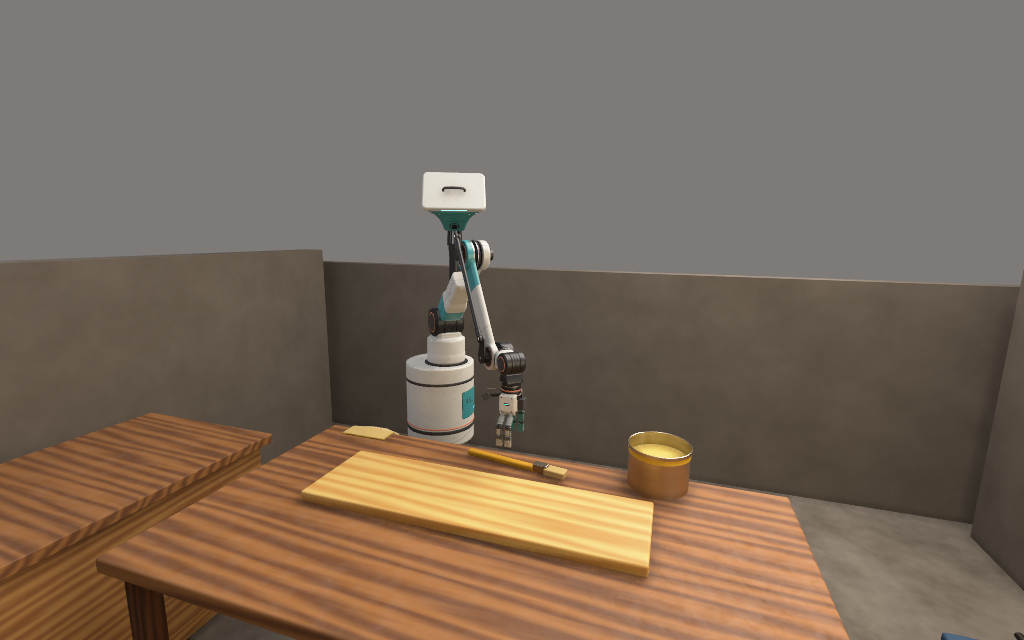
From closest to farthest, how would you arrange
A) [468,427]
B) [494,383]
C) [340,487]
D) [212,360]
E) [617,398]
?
[340,487] < [468,427] < [212,360] < [617,398] < [494,383]

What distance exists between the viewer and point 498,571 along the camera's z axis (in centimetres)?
108.5

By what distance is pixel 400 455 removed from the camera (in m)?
1.644

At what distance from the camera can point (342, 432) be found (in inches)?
71.90

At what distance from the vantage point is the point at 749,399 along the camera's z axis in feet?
9.429

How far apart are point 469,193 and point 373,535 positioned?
54.01 inches

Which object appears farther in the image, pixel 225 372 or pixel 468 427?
pixel 225 372

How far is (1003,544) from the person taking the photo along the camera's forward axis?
2266mm

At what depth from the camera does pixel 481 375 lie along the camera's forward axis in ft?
11.206

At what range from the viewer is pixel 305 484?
1449 millimetres

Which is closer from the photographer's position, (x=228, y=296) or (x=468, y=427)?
(x=468, y=427)

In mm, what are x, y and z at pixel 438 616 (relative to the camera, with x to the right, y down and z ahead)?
(-146, 591, 956)

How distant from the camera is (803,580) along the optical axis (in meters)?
1.068

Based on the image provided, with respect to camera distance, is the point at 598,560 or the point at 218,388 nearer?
the point at 598,560

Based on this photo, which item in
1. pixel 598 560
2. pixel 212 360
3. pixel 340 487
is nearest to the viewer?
pixel 598 560

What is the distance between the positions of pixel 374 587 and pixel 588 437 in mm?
2360

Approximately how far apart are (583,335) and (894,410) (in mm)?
1758

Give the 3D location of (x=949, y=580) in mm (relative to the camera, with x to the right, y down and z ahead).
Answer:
(1993, 1186, 2186)

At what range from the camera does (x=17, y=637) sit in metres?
1.328

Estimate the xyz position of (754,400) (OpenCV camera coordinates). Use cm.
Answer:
(144.8, 48.1, 286.6)

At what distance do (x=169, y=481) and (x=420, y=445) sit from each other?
886 millimetres

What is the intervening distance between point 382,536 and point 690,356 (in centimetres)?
226.4

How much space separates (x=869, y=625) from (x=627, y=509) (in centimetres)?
148.4
